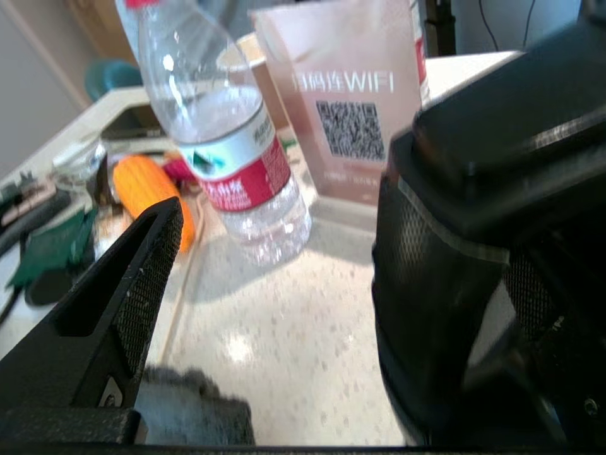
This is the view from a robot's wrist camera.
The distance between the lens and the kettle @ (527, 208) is 7 centimeters.
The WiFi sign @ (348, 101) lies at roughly 26 centimeters from the camera.
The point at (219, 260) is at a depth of 34 centimeters.
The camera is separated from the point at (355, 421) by 22 centimeters.
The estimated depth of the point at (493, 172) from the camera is 7 centimeters.
